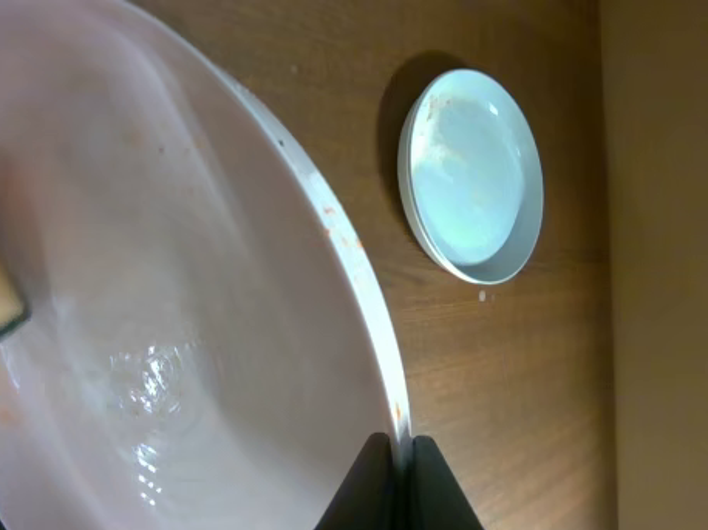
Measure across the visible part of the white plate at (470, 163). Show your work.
Actual size: about 18.7 cm
Opposite edges: (470, 70), (470, 281)
Size in the image = 281 - 70 = 211 px
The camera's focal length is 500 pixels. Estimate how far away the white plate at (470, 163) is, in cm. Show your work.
Depth = focal length * actual size / size in the image = 500 * 18.7 / 211 = 44.3 cm
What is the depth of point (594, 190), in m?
0.656
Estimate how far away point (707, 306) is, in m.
0.604
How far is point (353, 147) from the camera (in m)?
0.375
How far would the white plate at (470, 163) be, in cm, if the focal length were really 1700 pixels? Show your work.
Depth = focal length * actual size / size in the image = 1700 * 18.7 / 211 = 150.7 cm
